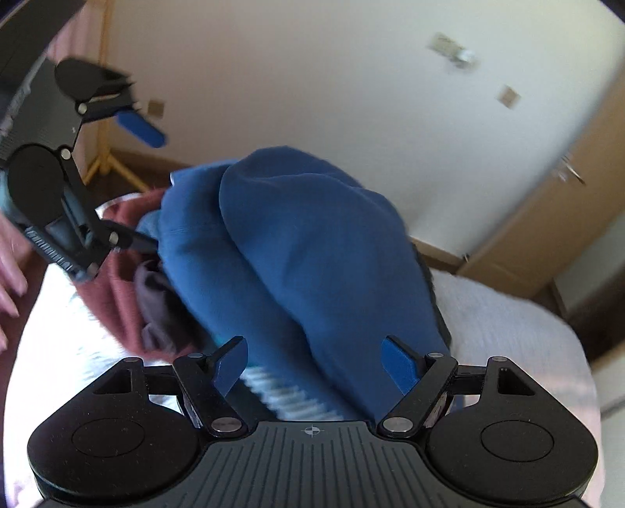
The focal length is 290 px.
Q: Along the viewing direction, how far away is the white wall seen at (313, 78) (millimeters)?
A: I'd estimate 1095 mm.
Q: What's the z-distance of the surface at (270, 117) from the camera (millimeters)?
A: Roughly 1241 mm.
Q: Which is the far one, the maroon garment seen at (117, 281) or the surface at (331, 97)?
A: It's the surface at (331, 97).
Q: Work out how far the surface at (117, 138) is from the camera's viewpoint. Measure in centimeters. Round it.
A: About 120 cm.
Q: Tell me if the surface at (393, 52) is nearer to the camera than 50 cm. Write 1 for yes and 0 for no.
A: 0
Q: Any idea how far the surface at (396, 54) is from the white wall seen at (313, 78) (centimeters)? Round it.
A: Around 39 cm, point to point.
